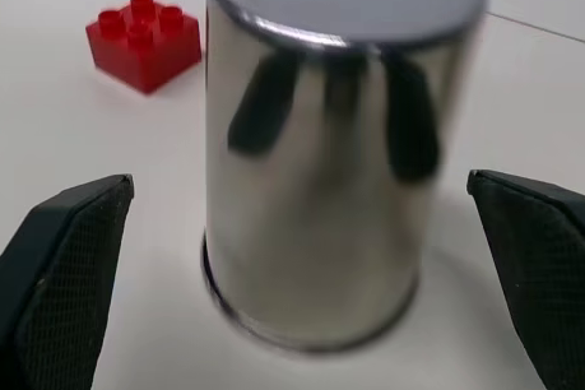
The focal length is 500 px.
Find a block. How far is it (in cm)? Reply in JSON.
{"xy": [144, 42], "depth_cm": 19.3}
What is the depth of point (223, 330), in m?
0.123
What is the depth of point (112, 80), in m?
0.211
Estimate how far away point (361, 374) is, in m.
0.116
